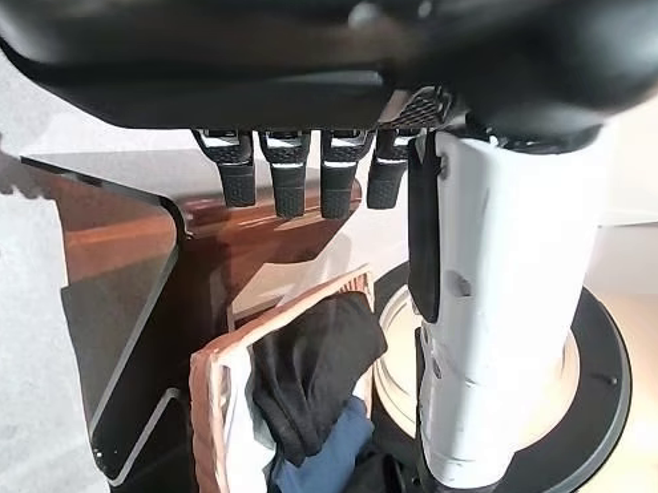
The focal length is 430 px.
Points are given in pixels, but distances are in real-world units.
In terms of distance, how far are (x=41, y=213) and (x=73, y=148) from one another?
9.5 centimetres

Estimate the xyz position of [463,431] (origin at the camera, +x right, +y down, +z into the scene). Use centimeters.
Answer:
(2.4, 3.4, 7.9)

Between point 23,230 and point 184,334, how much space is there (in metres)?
0.31

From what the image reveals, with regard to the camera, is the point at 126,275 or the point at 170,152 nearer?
the point at 126,275

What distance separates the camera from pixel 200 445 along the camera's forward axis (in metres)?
0.34

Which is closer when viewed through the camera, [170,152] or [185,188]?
[185,188]

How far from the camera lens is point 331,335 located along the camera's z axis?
37.3 cm

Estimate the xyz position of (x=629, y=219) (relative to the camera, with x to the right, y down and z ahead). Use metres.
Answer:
(0.915, -0.081, 1.331)

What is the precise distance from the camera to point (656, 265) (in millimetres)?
1066

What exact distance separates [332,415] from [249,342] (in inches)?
4.32

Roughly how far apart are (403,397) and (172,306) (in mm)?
372

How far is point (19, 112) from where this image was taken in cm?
50.8

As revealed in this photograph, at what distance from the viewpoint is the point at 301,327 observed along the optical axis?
358mm

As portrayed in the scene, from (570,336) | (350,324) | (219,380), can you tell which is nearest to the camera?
(219,380)

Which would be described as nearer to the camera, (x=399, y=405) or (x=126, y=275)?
(x=126, y=275)

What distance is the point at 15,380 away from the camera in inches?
20.83

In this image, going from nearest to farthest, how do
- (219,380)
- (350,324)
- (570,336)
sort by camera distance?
(219,380) < (350,324) < (570,336)

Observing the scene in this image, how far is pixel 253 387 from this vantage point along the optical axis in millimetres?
328

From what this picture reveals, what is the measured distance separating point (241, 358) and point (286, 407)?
5.1 cm

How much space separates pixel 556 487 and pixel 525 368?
0.52 m

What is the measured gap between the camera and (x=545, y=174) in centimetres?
5.3

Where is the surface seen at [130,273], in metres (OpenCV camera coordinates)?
(-0.191, 0.026, 0.405)

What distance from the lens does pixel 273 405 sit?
0.32 metres
